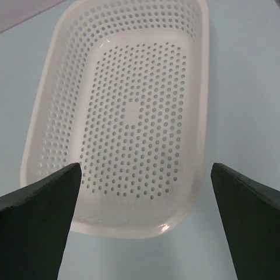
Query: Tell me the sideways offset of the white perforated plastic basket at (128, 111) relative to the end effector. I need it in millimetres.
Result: left 31 millimetres
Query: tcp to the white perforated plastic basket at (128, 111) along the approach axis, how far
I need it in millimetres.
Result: 196 millimetres
